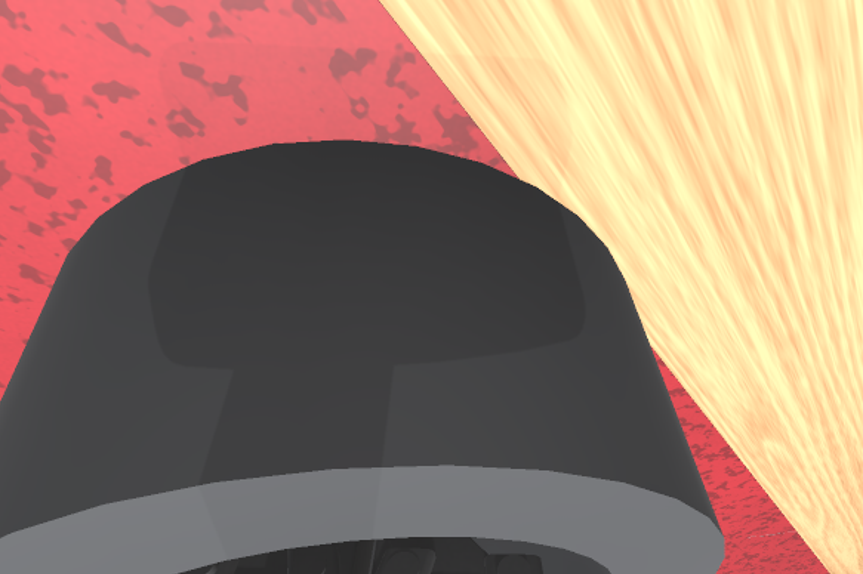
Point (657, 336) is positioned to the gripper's right.
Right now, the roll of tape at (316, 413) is 5.3 centimetres from the gripper tips.
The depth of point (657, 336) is 12.1 centimetres.
